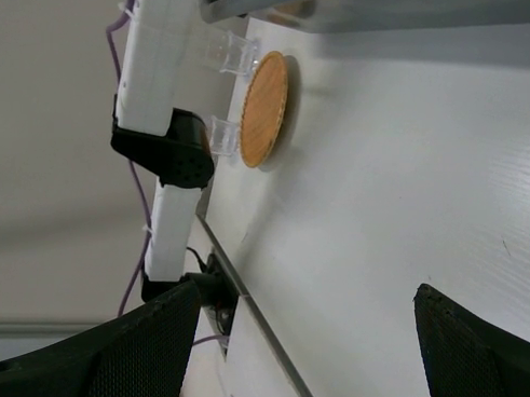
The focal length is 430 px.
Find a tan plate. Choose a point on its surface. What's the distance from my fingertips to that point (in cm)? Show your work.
Where the fingertips would meet: at (305, 292), depth ≈ 14.9 cm
Tan plate: at (266, 97), depth ≈ 67.5 cm
Ahead = object depth - fingertip depth = 67.5 - 14.9 = 52.6 cm
Right of the fingertips ≈ -8.4 cm
Down from the fingertips ≈ -24.2 cm
Distance = √(ahead² + right² + down²) = √(52.6² + (-8.4)² + (-24.2)²) = 58.5 cm
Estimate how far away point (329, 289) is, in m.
0.465
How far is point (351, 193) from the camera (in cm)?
44.9
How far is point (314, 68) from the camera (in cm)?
56.2
